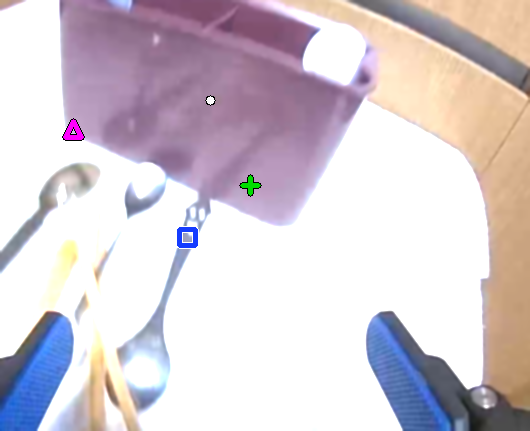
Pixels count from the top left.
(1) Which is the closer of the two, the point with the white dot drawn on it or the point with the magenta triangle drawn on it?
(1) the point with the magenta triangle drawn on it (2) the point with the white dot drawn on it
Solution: 2
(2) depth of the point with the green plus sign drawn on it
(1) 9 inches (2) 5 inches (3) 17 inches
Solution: 1
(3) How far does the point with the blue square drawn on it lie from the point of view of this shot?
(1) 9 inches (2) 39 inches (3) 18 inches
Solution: 1
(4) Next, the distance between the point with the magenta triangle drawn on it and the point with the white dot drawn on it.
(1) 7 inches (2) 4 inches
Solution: 2
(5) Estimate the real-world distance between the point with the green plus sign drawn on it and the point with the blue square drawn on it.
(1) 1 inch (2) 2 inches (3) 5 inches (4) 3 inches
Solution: 2
